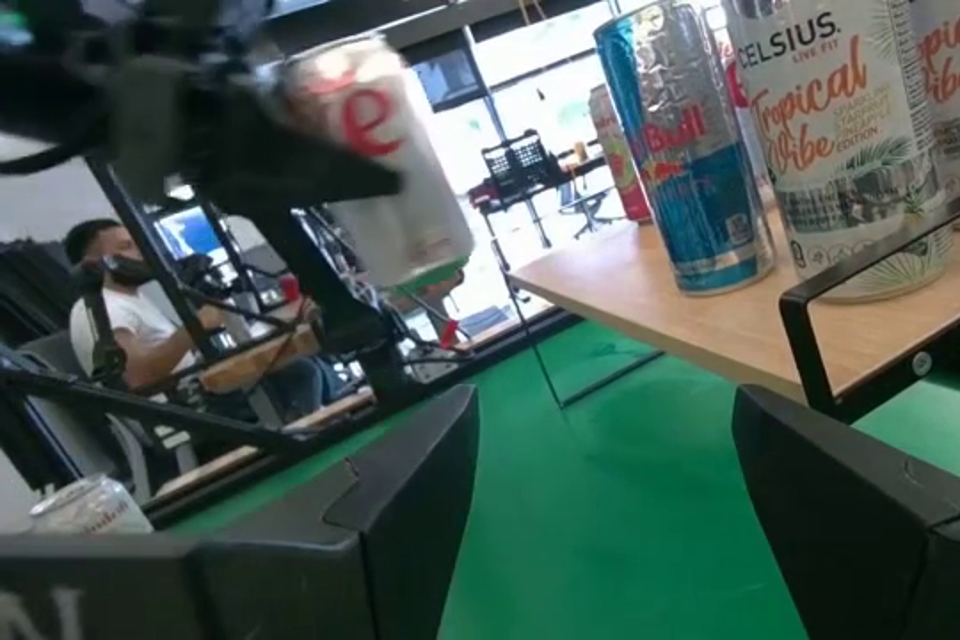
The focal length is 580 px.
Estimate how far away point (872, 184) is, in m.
0.203
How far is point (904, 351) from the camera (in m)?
0.181
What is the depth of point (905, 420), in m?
0.384
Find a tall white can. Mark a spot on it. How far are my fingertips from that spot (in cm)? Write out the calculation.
Where the fingertips would meet: pixel (621, 419), depth ≈ 10.9 cm
Tall white can: pixel (352, 89), depth ≈ 25.4 cm
Forward = object depth - fingertip depth = 25.4 - 10.9 = 14.5 cm
Right of the fingertips ≈ -10.4 cm
Down from the fingertips ≈ -12.1 cm
Total distance = √(forward² + right² + down²) = √(14.5² + (-10.4)² + (-12.1)²) = 21.6 cm
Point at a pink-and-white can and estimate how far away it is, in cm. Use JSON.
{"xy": [93, 507], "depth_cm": 46.3}
